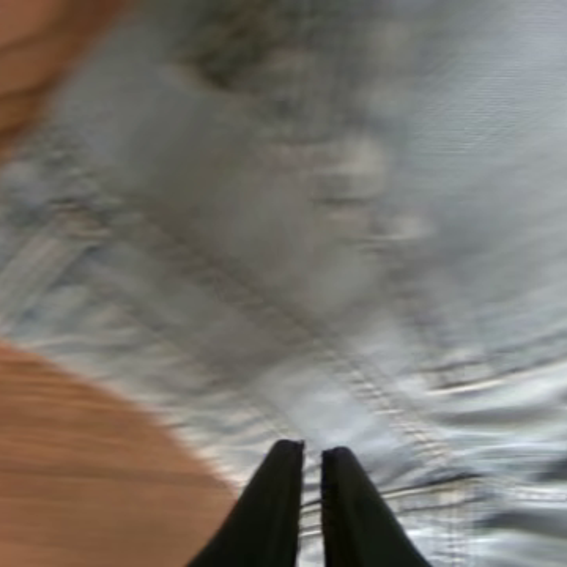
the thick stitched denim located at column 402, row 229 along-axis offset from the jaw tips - 8.5 centimetres
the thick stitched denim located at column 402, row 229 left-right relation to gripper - right
